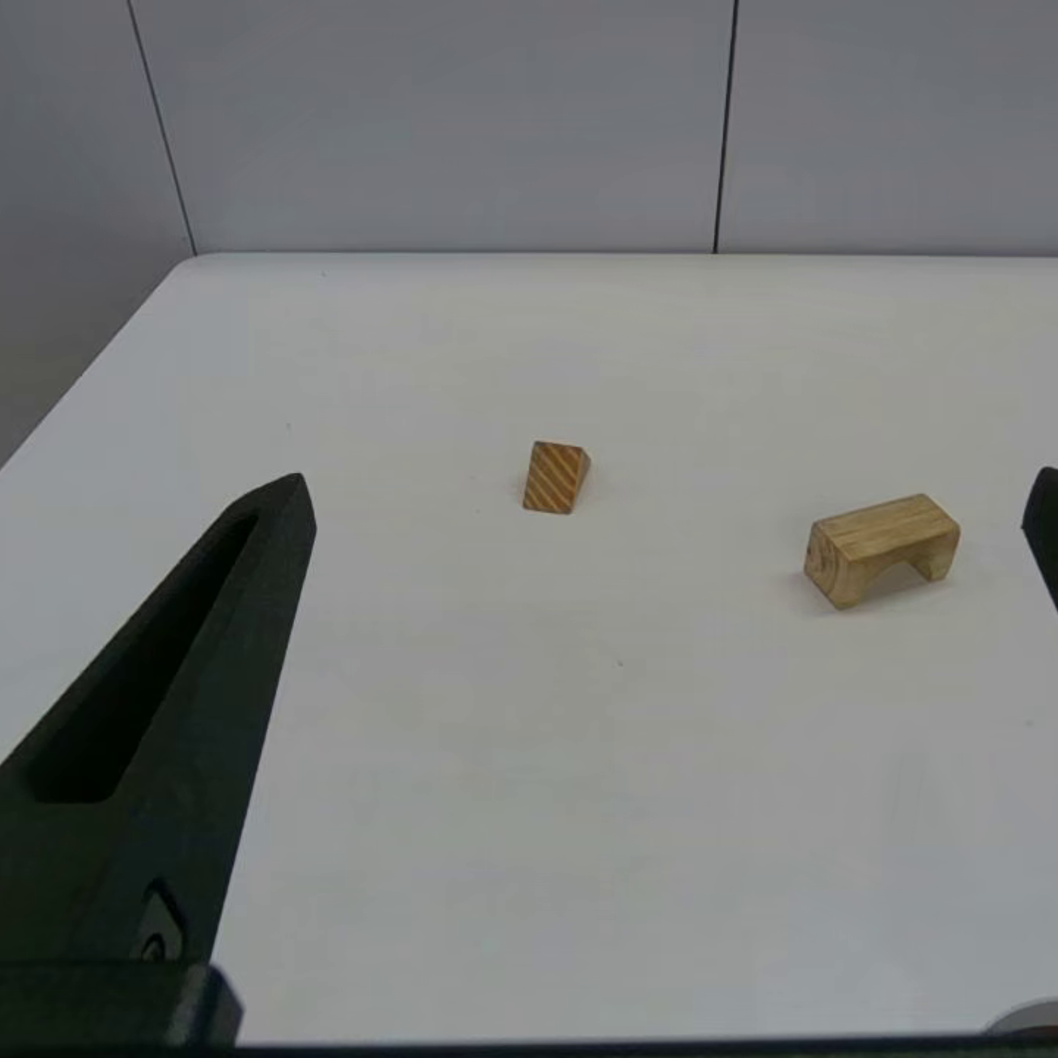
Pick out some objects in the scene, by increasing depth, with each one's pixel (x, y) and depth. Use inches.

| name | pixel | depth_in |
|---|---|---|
| small wooden block | [845, 553] | 15.8 |
| small wooden block | [556, 475] | 18.4 |

